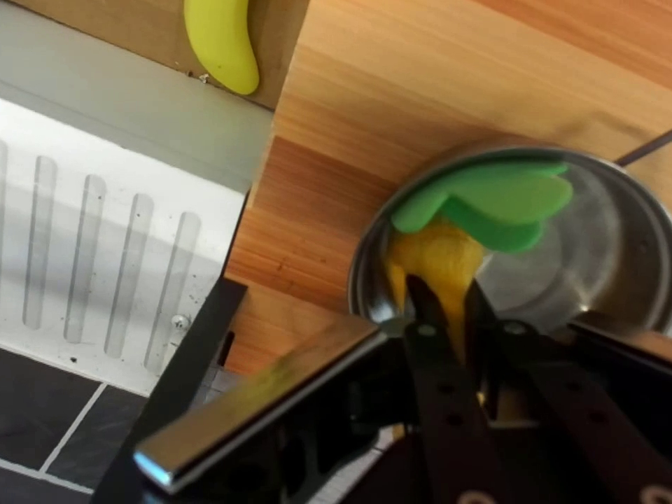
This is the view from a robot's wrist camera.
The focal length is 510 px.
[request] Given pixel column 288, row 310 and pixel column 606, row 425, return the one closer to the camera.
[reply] Pixel column 606, row 425
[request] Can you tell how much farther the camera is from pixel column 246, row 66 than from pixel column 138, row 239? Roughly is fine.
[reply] About 2 inches
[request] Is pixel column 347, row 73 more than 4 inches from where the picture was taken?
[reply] Yep
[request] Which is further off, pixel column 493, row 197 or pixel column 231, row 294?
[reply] Pixel column 231, row 294
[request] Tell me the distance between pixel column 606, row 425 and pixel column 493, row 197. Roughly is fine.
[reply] About 4 inches
